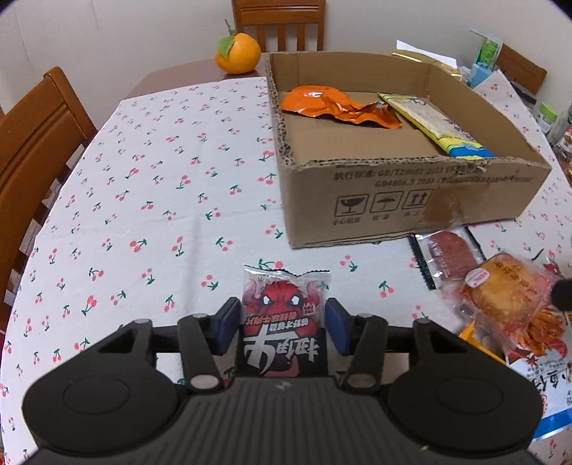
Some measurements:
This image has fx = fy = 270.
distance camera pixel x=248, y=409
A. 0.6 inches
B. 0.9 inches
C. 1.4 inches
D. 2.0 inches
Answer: D.
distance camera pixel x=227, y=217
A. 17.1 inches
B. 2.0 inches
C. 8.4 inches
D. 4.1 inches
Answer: C.
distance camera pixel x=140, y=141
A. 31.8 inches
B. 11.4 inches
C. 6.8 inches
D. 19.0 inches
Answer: B.
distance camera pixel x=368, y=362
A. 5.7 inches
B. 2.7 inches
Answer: B.
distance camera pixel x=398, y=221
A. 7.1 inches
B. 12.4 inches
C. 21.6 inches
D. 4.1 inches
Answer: A.
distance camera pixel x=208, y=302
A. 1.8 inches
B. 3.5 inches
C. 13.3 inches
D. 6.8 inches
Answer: D.
